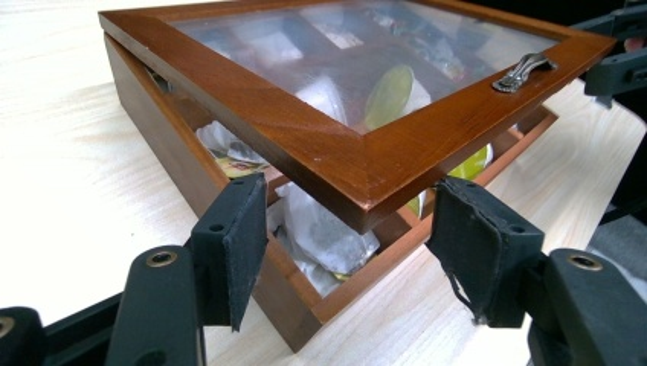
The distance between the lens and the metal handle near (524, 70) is 15.6 cm.
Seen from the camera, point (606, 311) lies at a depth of 5.2 cm.
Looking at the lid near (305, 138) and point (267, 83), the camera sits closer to the lid near (305, 138).
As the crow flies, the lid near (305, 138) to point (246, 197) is 2.4 cm.
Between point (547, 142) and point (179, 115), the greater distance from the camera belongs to point (547, 142).
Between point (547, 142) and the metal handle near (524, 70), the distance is 22.1 cm.
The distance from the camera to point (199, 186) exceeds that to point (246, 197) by 7.7 cm.
